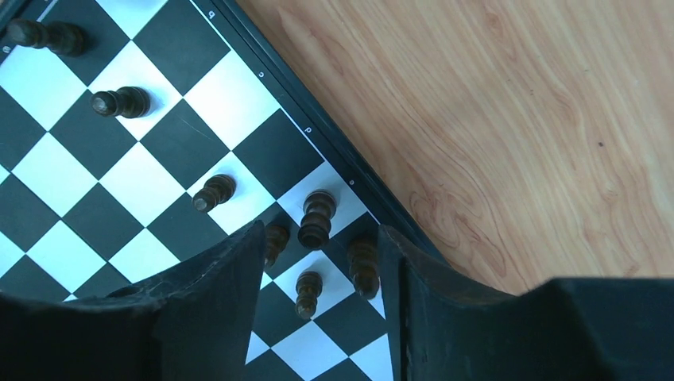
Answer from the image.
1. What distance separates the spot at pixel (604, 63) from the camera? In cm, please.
It's 18 cm away.
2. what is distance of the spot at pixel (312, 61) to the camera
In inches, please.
Looks like 7 in.
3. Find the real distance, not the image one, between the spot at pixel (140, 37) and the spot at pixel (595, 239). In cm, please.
roughly 28 cm
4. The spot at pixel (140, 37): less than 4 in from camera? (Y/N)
N
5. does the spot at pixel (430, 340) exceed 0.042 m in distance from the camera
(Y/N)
Y
